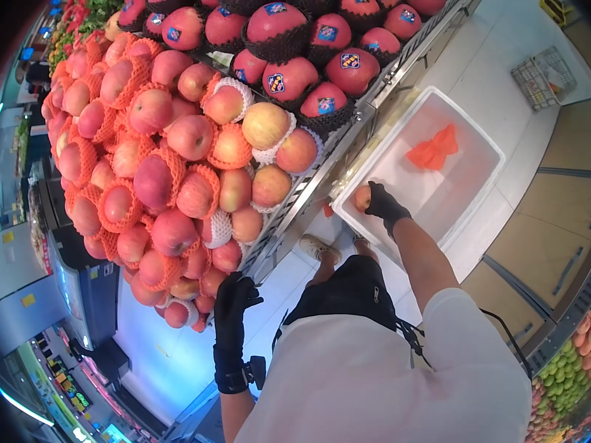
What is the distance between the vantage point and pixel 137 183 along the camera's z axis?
0.303 m

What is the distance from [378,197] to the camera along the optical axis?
0.620 metres

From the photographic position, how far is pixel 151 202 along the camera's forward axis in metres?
0.313

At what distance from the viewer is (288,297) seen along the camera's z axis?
1509 mm

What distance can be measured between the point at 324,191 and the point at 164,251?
487 mm

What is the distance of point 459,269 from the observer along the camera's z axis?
4.009 ft

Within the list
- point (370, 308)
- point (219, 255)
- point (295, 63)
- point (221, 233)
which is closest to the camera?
point (295, 63)

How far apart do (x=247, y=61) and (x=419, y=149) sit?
563mm

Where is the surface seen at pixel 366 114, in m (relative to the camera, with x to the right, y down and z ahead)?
(0.160, -0.251, 0.474)

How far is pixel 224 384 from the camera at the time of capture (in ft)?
1.068

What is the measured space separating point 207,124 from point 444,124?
758 mm

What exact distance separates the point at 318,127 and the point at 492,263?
1.305 metres

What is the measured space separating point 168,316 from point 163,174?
16.20 inches

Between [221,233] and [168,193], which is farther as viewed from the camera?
[221,233]

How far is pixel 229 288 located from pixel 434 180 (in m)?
0.709

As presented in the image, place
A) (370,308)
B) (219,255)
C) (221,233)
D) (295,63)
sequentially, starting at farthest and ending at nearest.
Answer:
1. (219,255)
2. (221,233)
3. (370,308)
4. (295,63)

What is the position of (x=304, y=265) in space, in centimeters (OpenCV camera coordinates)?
(5.6, 28.9, 148.3)

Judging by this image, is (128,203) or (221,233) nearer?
(128,203)

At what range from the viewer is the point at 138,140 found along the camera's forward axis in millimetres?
329

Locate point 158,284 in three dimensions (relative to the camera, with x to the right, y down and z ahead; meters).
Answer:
(-0.283, 0.125, 0.397)

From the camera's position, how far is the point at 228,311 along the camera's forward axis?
0.373 metres

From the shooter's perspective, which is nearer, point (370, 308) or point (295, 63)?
point (295, 63)

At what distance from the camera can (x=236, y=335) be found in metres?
0.384
